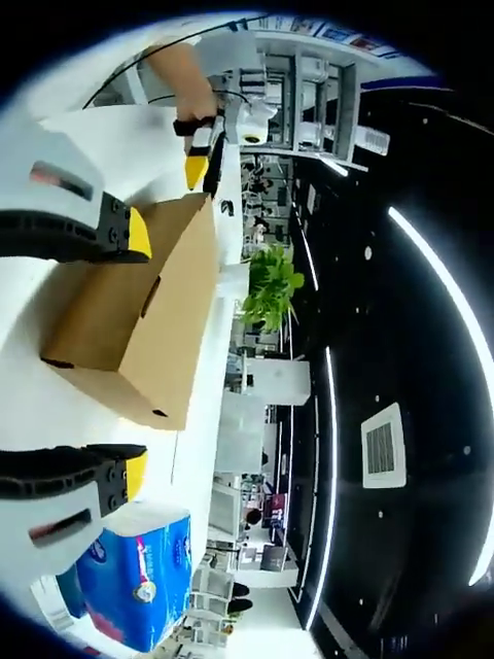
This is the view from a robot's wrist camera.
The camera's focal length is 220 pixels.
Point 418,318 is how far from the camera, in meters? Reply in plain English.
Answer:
The camera sees point 418,318 at a depth of 1.81 m.
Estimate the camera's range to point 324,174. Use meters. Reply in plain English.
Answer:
The estimated depth of point 324,174 from the camera is 3.72 m.
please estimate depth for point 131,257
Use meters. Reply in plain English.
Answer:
The camera sees point 131,257 at a depth of 0.09 m.
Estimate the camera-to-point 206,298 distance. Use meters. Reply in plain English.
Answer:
Point 206,298 appears at a camera distance of 0.31 m.
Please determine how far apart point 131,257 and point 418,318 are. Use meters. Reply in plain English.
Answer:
Measured point to point, point 131,257 and point 418,318 are 2.66 m apart.
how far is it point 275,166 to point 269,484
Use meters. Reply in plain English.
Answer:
Between point 275,166 and point 269,484, the distance is 8.48 m.
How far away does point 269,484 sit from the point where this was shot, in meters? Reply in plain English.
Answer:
The camera sees point 269,484 at a depth of 4.76 m.
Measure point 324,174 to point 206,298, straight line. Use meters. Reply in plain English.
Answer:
The distance from point 324,174 to point 206,298 is 5.70 m.
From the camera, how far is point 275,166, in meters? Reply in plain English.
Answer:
Along the camera's viewing axis, point 275,166 is 4.33 m out.
